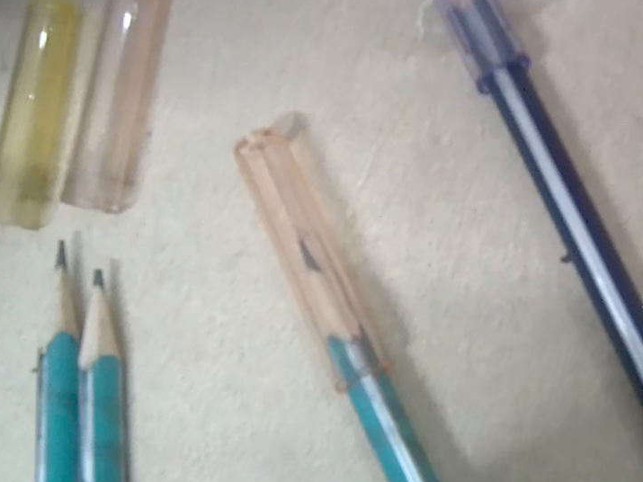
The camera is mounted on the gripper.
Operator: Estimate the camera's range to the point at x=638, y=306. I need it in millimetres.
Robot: about 88 mm
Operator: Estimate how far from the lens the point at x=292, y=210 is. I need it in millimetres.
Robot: about 123 mm
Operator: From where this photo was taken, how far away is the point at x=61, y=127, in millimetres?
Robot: about 147 mm
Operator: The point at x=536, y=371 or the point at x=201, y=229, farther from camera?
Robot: the point at x=201, y=229
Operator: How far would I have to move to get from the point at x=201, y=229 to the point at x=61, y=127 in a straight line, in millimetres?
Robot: about 39 mm
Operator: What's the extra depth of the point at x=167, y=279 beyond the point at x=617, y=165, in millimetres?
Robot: about 37 mm
